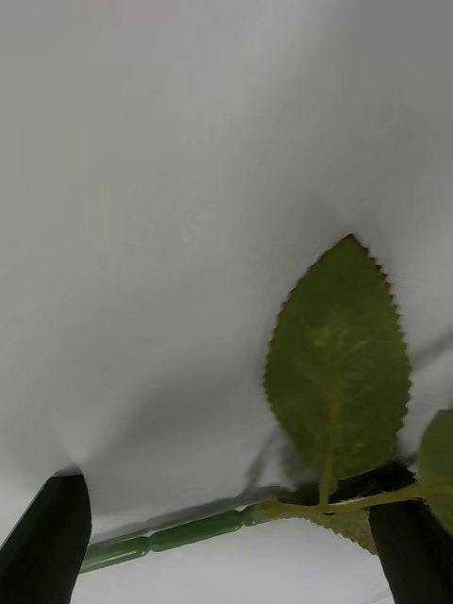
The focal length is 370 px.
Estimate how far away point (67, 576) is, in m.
0.087
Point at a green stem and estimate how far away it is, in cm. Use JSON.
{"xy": [170, 538], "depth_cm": 11.5}
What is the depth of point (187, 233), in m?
0.068
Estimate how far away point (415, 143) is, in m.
0.065
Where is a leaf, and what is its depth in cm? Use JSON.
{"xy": [338, 363], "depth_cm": 8.3}
